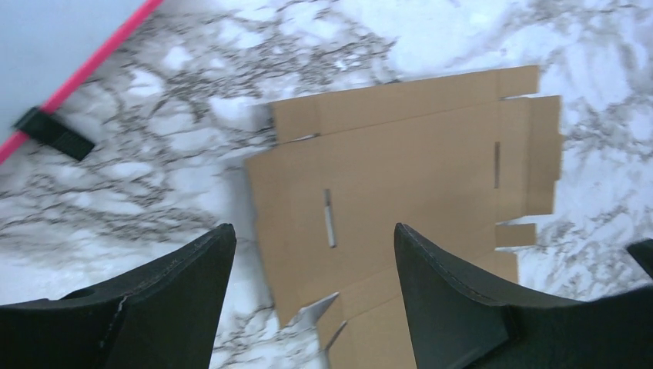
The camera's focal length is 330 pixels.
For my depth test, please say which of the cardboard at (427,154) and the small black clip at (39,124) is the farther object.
Looks like the cardboard.
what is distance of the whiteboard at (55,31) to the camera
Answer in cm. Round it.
Depth: 14 cm.
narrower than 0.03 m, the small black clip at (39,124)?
Yes.
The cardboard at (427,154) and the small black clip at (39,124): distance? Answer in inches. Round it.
Close to 10 in.
